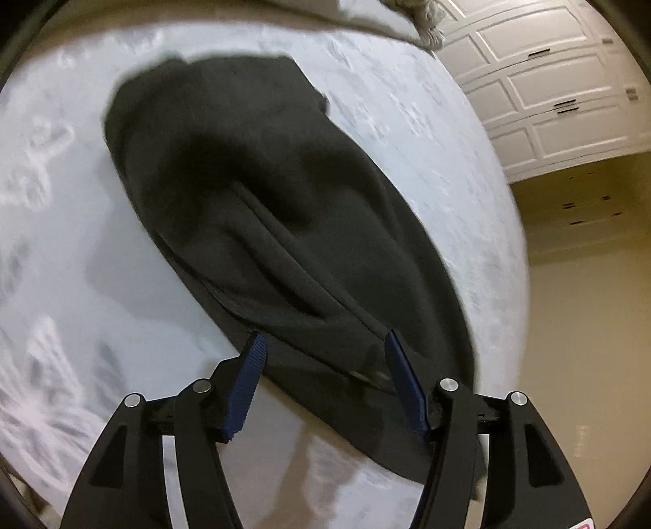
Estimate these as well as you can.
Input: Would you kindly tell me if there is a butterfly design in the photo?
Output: Yes, there is.
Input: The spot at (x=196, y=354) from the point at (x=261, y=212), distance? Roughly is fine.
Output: about 0.09 meters
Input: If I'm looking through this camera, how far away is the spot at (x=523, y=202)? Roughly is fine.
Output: about 3.06 meters
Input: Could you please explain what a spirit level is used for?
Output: It is used to check whether a surface is perfectly horizontal or vertical.
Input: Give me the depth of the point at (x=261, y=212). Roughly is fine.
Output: about 0.14 meters
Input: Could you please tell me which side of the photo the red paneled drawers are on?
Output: The right, but they're white, not red.
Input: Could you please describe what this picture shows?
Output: A two-fingered gripper is held over a dark piece of folded fabric on a pale patterned bedspread, with white paneled furniture and a shiny beige floor to the side.
